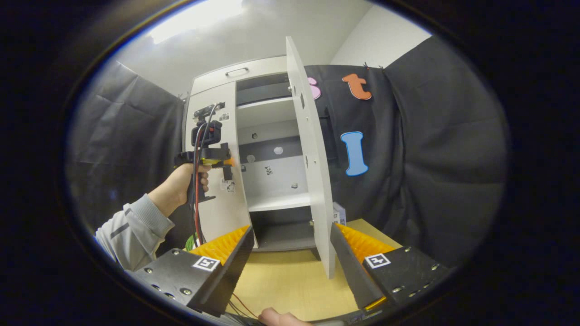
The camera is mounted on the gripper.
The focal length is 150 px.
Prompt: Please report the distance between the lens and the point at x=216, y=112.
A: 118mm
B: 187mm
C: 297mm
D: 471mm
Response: D

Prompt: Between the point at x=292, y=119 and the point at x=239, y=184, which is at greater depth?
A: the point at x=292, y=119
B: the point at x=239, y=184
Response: A

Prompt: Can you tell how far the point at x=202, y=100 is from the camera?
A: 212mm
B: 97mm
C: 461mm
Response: C

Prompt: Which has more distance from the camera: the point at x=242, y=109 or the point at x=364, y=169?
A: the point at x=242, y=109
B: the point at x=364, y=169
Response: B

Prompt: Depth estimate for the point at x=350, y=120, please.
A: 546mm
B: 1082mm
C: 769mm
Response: C

